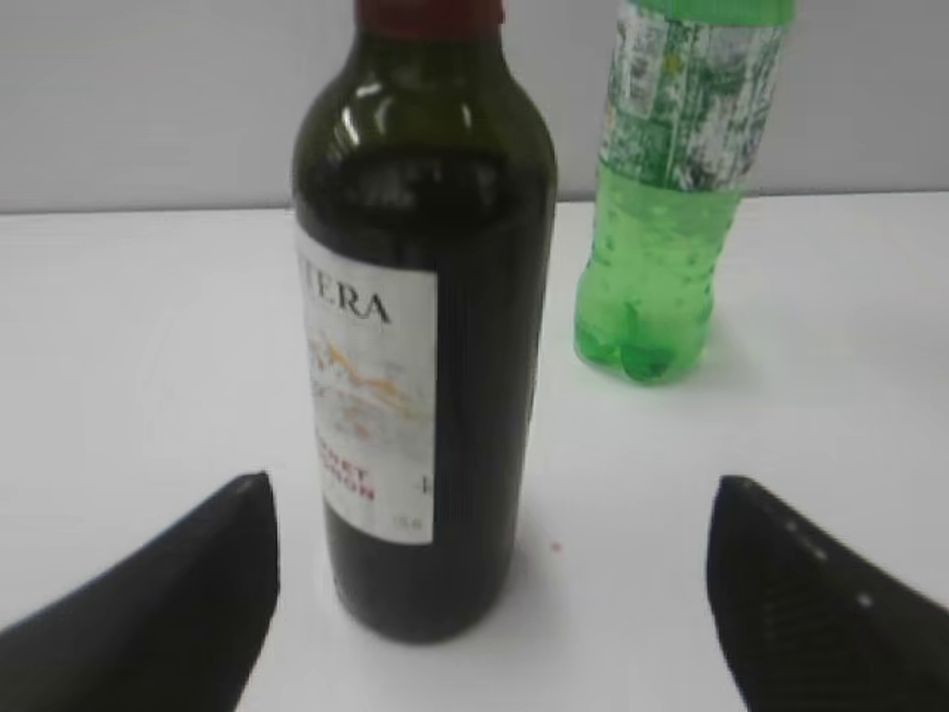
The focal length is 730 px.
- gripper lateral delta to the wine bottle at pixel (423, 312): 14 mm left
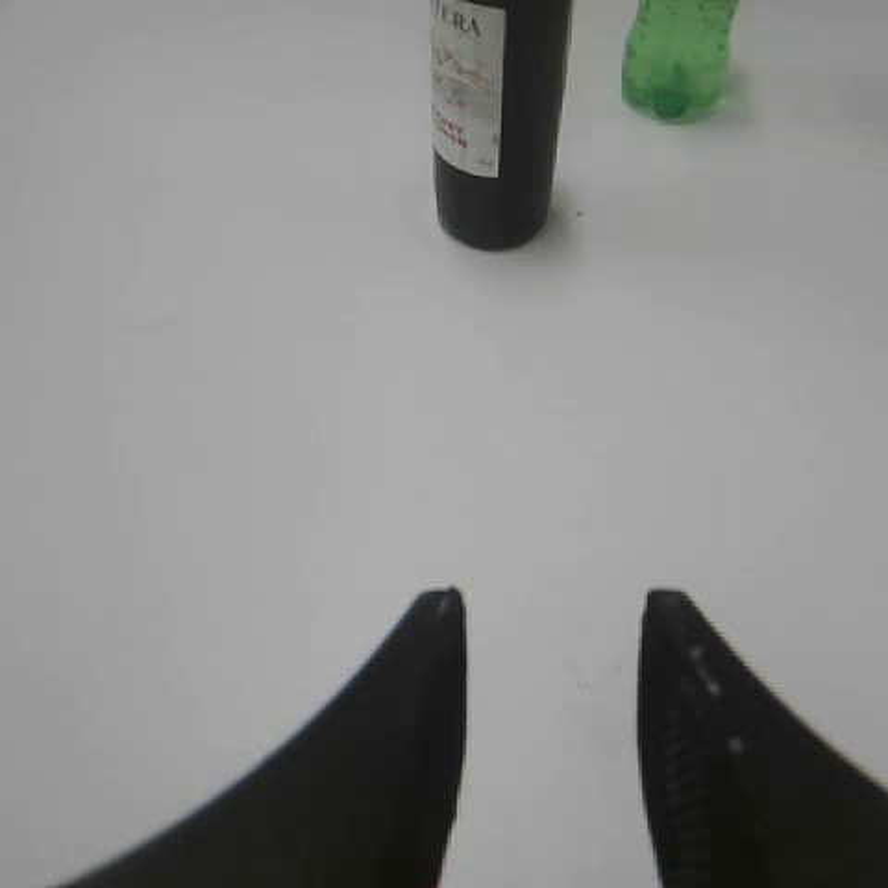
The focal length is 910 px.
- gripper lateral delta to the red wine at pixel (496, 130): 23 mm left
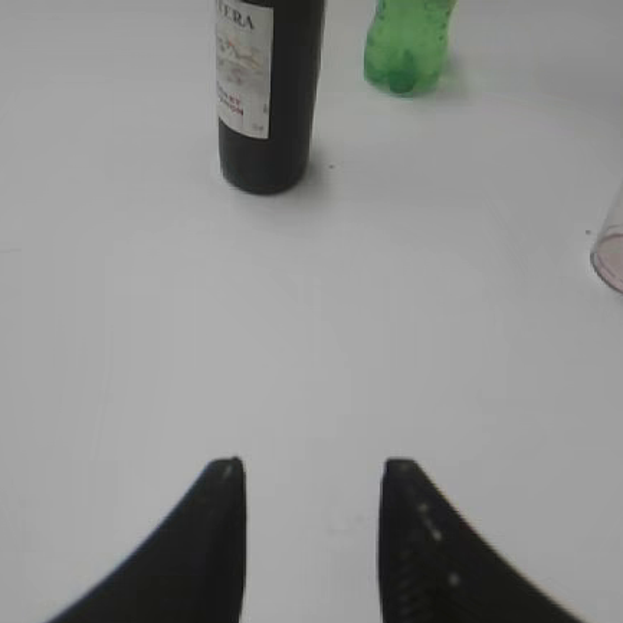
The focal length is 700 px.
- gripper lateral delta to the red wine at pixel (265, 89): 25 mm left
